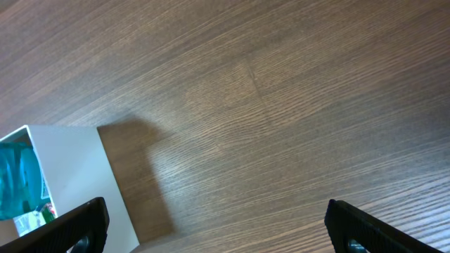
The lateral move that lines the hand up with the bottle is 20.3 centimetres to the left.
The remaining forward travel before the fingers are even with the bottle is 10.6 centimetres.
